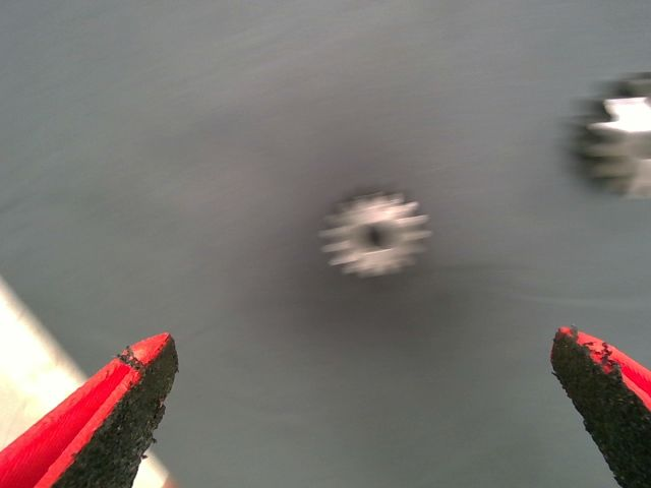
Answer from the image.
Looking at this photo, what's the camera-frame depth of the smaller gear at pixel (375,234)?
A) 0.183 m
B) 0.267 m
A
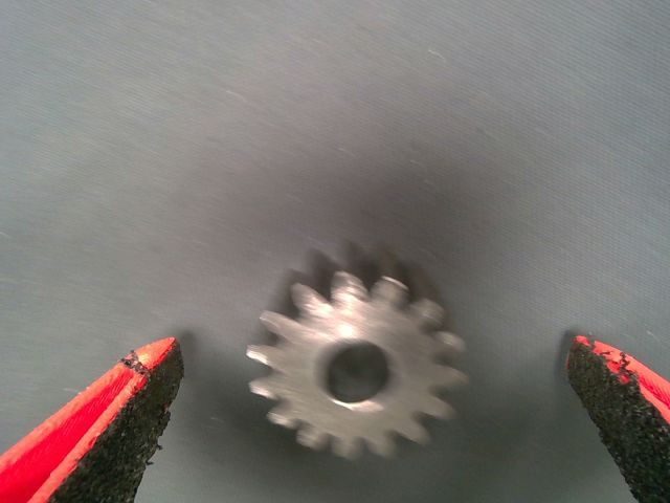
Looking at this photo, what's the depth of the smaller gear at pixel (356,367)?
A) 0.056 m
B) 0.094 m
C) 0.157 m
B
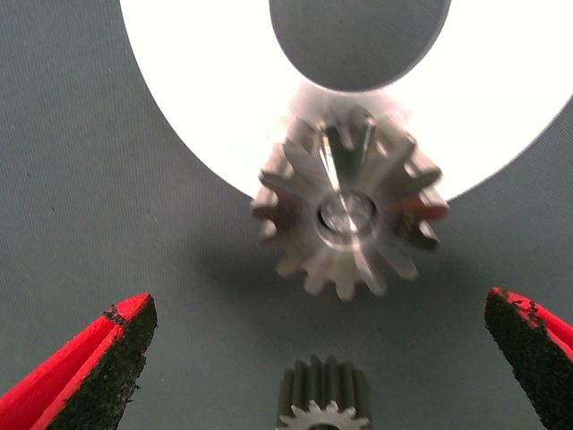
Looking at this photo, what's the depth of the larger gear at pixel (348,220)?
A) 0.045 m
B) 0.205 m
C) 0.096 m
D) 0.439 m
C
